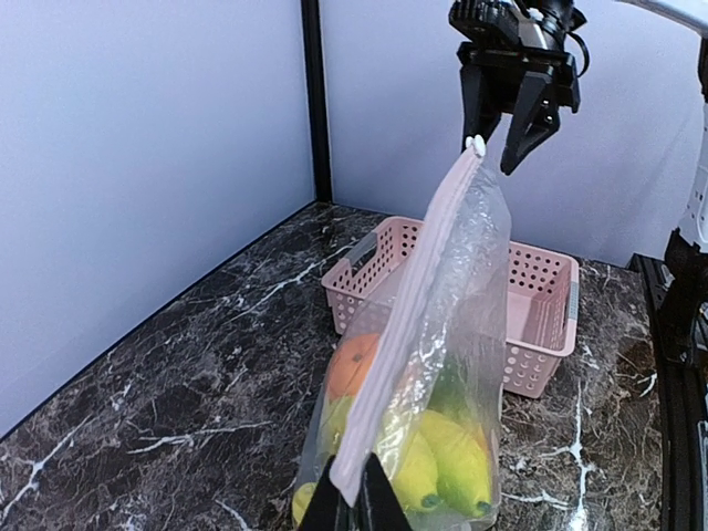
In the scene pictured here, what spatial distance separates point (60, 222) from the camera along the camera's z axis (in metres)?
0.40

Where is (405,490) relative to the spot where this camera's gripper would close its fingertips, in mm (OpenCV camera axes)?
(23, 40, 47)

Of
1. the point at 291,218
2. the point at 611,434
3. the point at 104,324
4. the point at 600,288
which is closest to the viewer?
the point at 611,434

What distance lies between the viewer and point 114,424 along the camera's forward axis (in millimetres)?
366

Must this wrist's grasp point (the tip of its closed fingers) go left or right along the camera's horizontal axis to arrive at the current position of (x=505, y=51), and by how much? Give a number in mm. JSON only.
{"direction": "right", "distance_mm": 123}

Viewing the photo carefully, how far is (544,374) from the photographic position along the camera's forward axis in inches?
13.61

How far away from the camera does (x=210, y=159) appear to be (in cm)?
60.9

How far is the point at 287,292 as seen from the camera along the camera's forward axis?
1.894 ft

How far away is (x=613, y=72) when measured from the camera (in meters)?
0.49

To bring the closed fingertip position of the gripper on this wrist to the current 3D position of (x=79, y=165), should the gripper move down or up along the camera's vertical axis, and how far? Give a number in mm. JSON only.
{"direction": "up", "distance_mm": 189}

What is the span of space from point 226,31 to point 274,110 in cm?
20.0

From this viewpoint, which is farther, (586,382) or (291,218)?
(291,218)

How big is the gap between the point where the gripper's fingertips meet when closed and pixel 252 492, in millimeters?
282

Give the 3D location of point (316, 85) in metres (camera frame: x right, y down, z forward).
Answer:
(-0.063, -0.406, 0.784)

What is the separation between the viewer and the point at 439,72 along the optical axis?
0.66 m

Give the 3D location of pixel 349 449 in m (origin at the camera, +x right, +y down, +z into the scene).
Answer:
(0.001, 0.042, 0.081)

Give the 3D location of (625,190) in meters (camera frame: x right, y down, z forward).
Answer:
(0.534, -0.145, 0.577)

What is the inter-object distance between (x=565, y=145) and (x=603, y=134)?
7.9cm

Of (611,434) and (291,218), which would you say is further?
(291,218)

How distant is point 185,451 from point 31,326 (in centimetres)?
27.6

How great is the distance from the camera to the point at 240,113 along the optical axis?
2.102 ft

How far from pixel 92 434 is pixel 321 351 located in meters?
0.31

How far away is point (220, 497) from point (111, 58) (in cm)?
55.3

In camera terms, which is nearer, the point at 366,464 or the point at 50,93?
the point at 366,464

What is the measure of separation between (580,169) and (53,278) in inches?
34.79

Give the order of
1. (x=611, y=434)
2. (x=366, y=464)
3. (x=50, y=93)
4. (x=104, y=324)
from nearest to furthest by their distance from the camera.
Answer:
(x=366, y=464) → (x=611, y=434) → (x=50, y=93) → (x=104, y=324)

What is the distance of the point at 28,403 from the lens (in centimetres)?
37.8
